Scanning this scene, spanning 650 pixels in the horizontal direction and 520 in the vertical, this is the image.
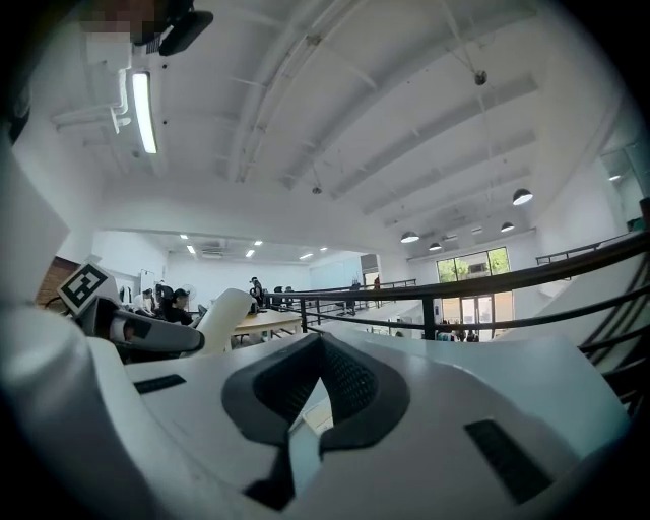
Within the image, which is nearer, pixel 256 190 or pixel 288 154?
pixel 288 154

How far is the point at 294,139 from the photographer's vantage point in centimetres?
249.5

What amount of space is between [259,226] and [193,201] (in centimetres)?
168.6

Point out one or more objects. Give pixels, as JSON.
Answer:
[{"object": "handset", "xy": [225, 313]}]

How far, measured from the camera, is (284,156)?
9.505 feet

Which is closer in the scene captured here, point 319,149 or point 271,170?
point 319,149

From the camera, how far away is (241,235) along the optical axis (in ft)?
10.95

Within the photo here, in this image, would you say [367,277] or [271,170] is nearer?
[271,170]

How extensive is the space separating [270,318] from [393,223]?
563.5 cm

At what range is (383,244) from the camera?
19.734 feet

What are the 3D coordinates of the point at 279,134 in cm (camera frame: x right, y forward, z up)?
(-83.2, 232.0, 223.6)

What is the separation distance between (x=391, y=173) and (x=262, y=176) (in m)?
3.33

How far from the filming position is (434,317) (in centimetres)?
69.8

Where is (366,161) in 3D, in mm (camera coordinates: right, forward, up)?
(996, 3310, 2286)

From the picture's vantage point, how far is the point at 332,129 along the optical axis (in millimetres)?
2345

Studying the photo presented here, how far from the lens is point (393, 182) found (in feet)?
13.08

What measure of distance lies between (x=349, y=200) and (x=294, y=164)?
7.907 feet

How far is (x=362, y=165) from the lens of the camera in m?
3.42
